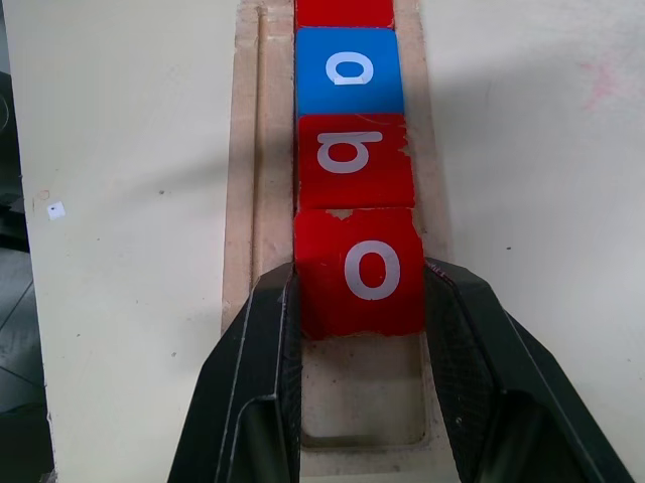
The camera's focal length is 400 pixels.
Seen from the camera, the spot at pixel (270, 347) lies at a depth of 65 mm.
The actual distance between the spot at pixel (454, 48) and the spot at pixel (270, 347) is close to 119 mm.
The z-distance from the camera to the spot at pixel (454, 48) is 133 mm.
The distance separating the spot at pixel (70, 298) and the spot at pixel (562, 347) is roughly 137 mm.
